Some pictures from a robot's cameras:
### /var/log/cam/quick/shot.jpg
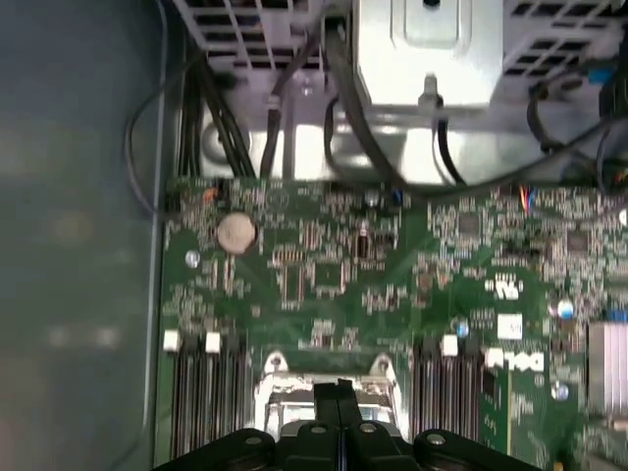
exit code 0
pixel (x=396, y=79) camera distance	12.7 cm
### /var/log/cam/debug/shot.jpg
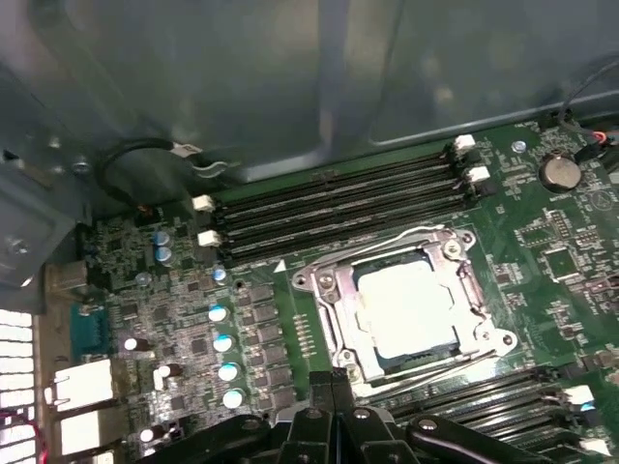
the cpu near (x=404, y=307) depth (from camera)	19.1 cm
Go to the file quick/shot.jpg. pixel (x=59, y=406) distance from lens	12.9 cm
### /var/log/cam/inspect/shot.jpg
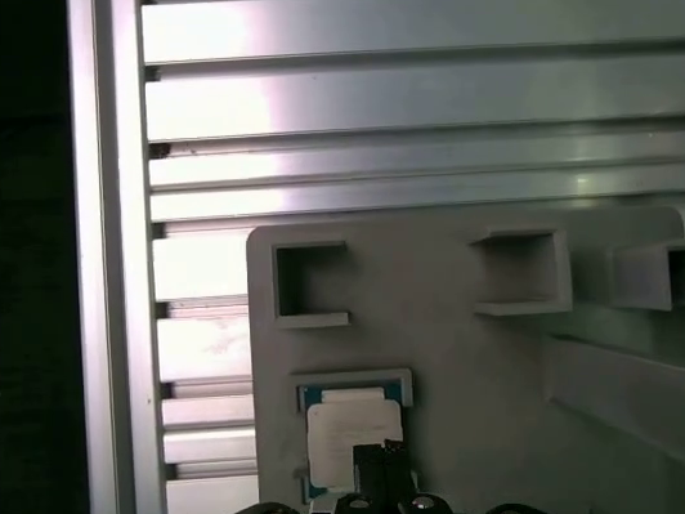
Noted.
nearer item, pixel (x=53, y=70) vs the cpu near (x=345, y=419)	the cpu near (x=345, y=419)
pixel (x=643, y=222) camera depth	25.2 cm
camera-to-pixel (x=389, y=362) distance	24.7 cm
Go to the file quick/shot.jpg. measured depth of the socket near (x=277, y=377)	19.8 cm
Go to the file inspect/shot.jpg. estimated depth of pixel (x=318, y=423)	23.0 cm
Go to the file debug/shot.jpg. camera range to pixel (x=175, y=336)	19.5 cm
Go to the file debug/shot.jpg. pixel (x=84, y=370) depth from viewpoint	16.2 cm
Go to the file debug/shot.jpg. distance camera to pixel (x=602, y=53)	19.2 cm
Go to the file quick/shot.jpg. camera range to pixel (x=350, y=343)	20.4 cm
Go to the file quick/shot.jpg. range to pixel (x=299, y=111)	22.4 cm
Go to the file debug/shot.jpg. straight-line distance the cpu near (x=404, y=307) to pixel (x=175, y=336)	11.7 cm
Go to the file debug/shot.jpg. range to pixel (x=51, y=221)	15.2 cm
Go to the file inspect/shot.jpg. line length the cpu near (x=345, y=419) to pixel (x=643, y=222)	17.6 cm
